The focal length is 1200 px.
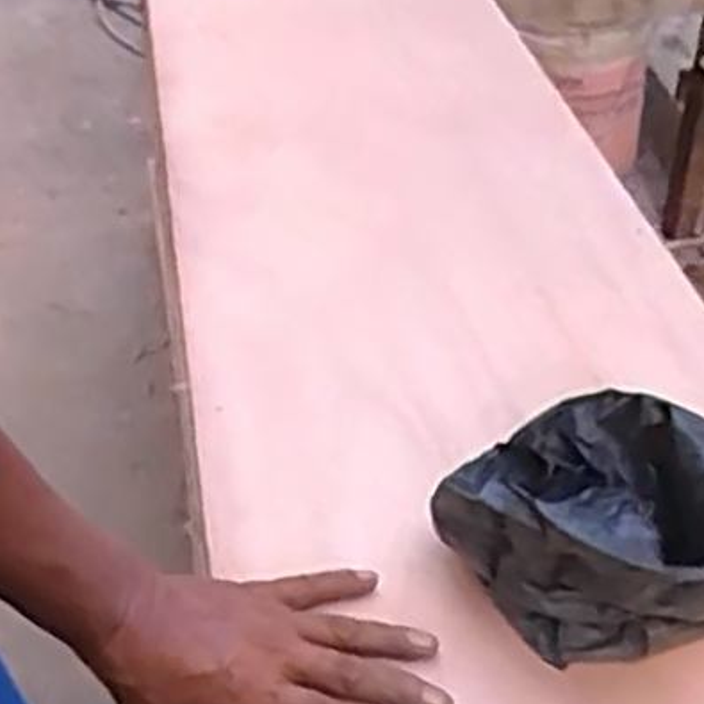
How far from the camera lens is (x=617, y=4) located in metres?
2.07

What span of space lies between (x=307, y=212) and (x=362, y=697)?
50.2 centimetres

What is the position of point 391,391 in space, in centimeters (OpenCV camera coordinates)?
(2.7, 2.7, 81.2)

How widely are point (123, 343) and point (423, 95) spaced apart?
0.99 m

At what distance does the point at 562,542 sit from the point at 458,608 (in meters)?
0.10

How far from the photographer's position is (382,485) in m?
0.76

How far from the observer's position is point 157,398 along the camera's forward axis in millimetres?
2030

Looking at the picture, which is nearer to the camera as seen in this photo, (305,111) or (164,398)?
(305,111)

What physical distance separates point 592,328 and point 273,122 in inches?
16.90

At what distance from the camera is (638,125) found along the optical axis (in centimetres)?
250.4

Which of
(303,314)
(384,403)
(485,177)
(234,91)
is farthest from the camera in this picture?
(234,91)

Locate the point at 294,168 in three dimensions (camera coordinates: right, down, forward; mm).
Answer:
(-51, -165, 1088)

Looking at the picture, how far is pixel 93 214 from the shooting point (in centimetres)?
240.7

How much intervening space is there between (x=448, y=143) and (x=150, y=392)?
102.0 cm

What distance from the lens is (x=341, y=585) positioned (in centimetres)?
68.2

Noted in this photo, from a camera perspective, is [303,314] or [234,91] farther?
[234,91]

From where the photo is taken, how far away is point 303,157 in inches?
43.84

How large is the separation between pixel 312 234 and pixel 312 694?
0.47m

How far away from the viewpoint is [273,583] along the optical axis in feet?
2.21

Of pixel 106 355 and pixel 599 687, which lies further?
pixel 106 355

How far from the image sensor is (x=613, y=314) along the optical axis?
913 mm

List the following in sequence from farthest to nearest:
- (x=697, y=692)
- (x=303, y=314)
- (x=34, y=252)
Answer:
(x=34, y=252), (x=303, y=314), (x=697, y=692)

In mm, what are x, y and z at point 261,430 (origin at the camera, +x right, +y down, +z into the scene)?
(-60, 52, 794)
